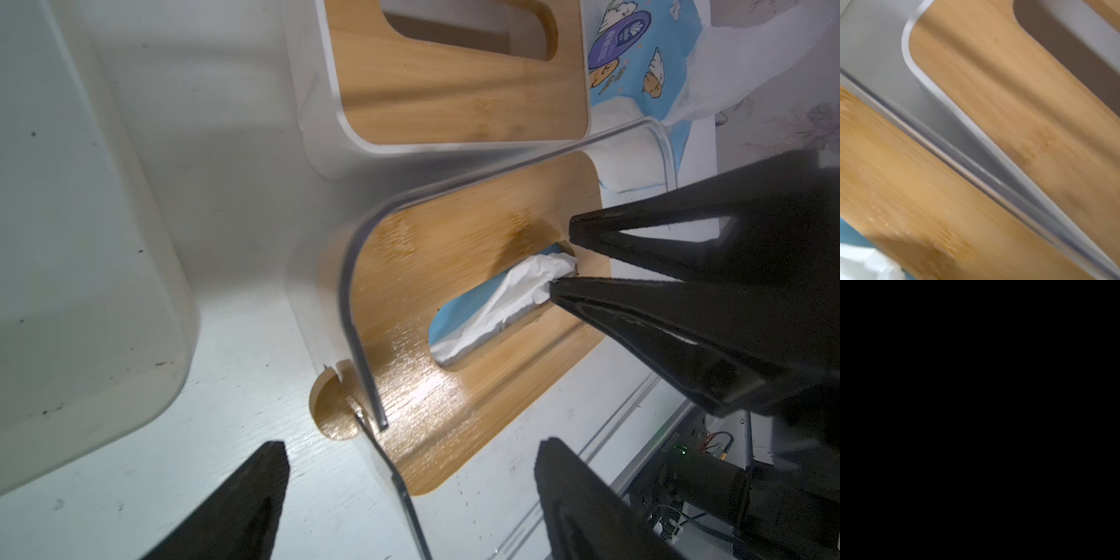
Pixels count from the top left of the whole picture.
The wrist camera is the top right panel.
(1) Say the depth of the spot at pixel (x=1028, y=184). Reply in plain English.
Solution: The camera is separated from the spot at pixel (x=1028, y=184) by 12.1 cm.
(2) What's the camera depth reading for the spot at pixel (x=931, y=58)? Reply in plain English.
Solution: The spot at pixel (x=931, y=58) sits 12.8 cm from the camera.
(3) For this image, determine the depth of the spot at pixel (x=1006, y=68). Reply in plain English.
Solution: The range from the camera to the spot at pixel (x=1006, y=68) is 12.9 cm.
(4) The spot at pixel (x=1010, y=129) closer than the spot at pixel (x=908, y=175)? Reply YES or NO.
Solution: NO
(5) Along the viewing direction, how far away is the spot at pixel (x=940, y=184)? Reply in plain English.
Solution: The range from the camera to the spot at pixel (x=940, y=184) is 10.3 cm.
